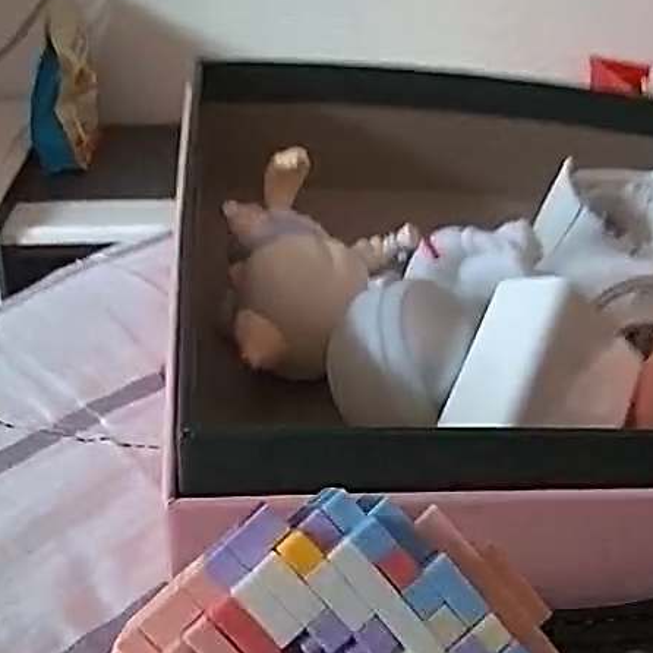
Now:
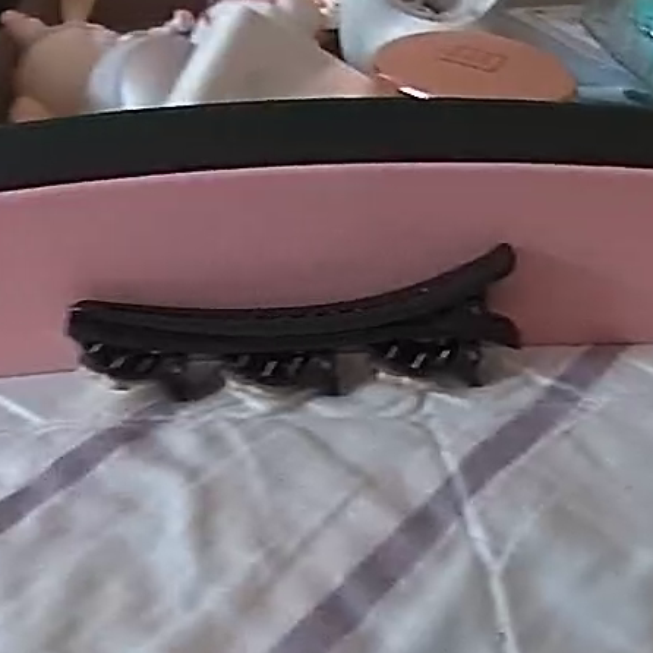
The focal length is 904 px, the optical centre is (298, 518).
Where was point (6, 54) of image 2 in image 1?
[226, 251]
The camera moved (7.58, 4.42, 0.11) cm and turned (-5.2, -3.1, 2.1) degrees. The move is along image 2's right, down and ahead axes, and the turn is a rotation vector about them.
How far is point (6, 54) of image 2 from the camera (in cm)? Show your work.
Match in image 1: (226, 251)
Lens distortion: too large to triangulate
Depth ≈ 23.0 cm
